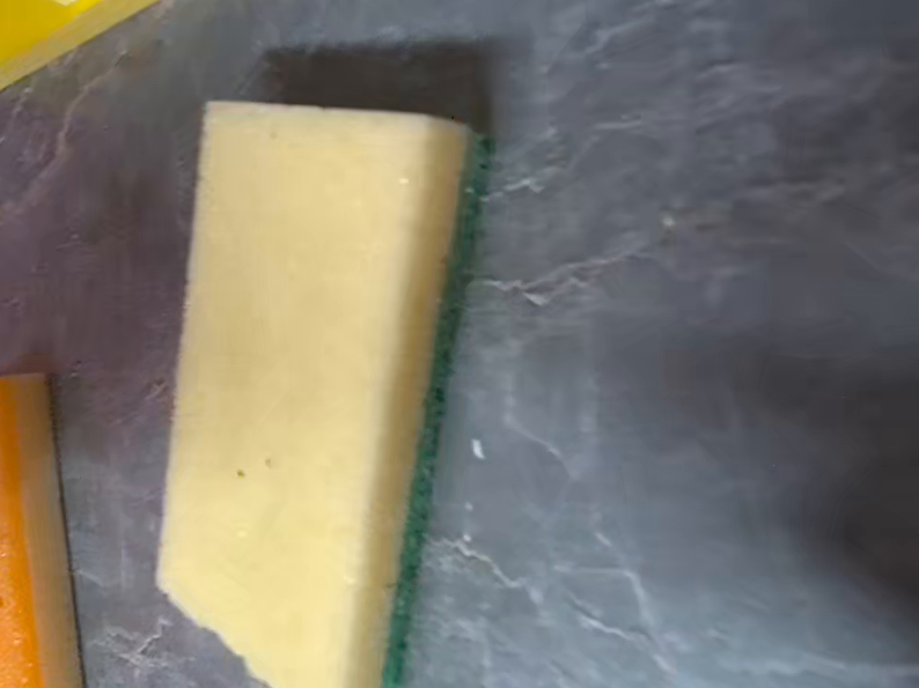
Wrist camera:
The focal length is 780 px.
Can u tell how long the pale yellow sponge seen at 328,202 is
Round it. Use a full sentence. The physical length of the pale yellow sponge seen at 328,202 comes to roughly 0.11 metres.
